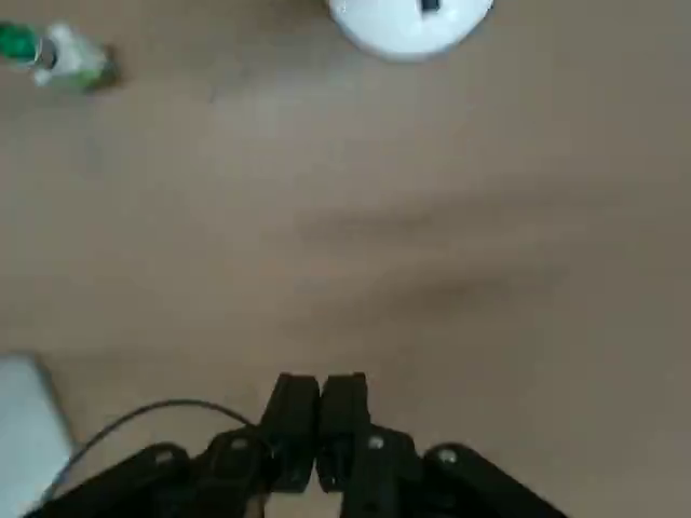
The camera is 37 centimetres above the table.
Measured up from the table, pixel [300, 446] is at 28 centimetres.
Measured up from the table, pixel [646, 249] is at 0 centimetres.
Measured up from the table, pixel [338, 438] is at 27 centimetres.
